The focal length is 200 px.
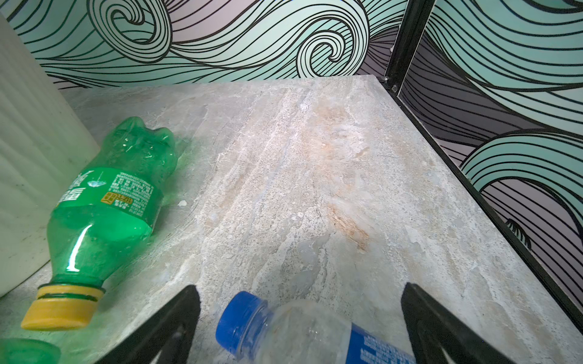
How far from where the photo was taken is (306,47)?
39.1cm

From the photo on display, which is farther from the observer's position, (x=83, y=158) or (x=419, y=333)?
(x=83, y=158)

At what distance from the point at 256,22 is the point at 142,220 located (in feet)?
1.135

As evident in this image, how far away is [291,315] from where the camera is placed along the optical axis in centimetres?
15.4

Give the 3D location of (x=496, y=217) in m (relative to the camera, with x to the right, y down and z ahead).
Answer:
(0.260, 0.047, 0.271)

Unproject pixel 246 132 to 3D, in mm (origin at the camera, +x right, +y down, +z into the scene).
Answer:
(-74, -62, 288)

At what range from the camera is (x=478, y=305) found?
0.162m

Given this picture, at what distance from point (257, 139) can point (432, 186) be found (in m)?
0.221

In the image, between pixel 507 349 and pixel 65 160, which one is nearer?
pixel 507 349

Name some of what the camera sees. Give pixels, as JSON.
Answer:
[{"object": "clear blue-capped bottle", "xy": [284, 331]}]

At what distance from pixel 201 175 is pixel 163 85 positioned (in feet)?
0.754

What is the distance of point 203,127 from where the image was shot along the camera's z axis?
0.291 m

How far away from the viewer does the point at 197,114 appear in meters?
0.310

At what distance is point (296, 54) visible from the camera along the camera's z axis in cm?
39.4

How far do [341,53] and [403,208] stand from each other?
0.325 metres

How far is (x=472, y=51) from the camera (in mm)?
286

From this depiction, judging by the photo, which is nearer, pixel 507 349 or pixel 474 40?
pixel 507 349

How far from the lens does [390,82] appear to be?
1.444 feet
